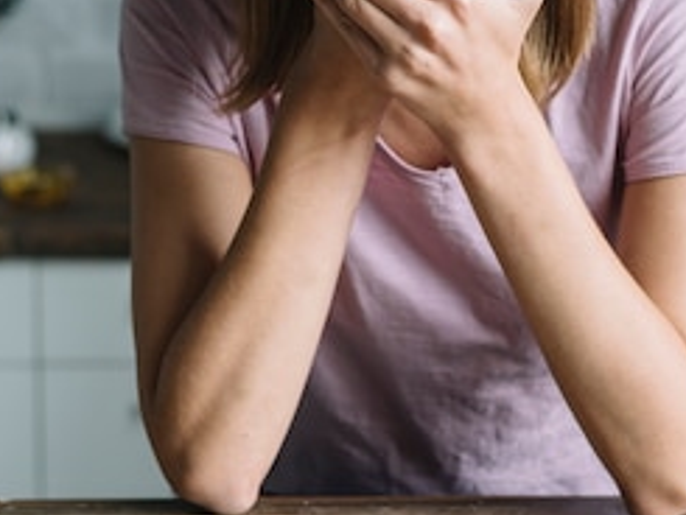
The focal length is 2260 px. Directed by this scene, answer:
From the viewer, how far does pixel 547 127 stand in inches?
65.2

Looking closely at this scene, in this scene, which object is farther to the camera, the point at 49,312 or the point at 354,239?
the point at 49,312

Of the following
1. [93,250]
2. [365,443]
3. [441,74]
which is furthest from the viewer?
[93,250]

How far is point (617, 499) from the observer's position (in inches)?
61.6

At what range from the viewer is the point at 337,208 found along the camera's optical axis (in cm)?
158

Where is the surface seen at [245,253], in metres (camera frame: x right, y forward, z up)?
(-0.07, 1.57, 0.00)

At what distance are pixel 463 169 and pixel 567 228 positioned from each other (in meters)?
0.08

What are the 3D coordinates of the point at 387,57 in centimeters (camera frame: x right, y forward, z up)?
(3, 152, 13)

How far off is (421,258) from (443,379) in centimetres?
10

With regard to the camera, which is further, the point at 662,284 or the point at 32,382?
the point at 32,382

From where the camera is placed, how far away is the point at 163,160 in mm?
1681

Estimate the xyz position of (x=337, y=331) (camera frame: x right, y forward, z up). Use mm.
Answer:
(-4, 1778, -58)

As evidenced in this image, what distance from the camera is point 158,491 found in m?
2.92

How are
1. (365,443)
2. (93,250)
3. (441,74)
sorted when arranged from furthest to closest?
(93,250)
(365,443)
(441,74)

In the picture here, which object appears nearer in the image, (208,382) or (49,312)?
(208,382)

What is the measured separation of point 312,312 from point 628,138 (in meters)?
0.29

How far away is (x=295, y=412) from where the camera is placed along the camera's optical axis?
176cm

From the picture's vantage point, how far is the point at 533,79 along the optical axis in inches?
66.3

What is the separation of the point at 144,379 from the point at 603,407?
1.12 ft

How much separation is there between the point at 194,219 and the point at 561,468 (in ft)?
1.20

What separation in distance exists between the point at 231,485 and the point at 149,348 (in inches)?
5.8

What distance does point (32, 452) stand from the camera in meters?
2.88

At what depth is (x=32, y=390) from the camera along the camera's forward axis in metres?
2.87
